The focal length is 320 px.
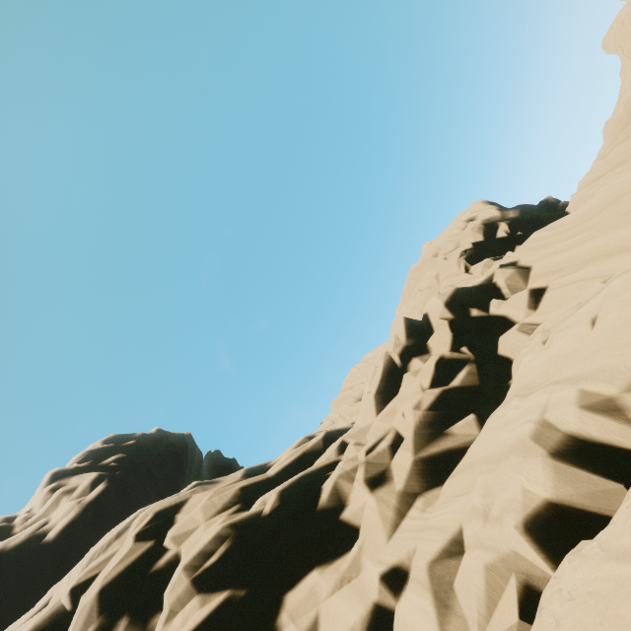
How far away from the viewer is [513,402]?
25.8 feet

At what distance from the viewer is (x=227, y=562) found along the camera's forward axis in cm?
911

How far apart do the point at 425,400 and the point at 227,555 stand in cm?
755

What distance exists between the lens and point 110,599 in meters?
10.2

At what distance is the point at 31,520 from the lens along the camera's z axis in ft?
93.0

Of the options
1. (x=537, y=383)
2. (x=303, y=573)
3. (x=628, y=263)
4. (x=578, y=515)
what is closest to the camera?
(x=578, y=515)

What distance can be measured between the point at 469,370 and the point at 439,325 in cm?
237

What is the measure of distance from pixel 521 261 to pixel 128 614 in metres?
18.9

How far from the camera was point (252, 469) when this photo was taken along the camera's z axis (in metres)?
14.0

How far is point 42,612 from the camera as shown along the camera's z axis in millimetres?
11039

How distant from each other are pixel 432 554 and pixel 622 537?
3.62 metres

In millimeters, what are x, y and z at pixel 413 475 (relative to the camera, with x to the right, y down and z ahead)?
(2760, 4507, 8875)

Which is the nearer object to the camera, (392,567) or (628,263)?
(392,567)

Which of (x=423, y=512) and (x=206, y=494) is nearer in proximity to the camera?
(x=423, y=512)

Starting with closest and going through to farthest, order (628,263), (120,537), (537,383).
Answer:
(537,383), (628,263), (120,537)

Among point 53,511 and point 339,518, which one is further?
point 53,511

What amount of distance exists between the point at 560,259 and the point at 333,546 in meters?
12.7

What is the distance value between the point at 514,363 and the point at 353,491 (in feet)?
22.4

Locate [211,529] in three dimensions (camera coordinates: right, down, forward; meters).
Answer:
(-3.26, 6.72, 9.88)

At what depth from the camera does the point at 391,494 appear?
28.8 feet

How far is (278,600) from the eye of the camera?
813 centimetres

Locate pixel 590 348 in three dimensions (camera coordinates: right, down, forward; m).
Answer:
(5.87, 0.71, 6.74)

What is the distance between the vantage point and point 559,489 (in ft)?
17.8
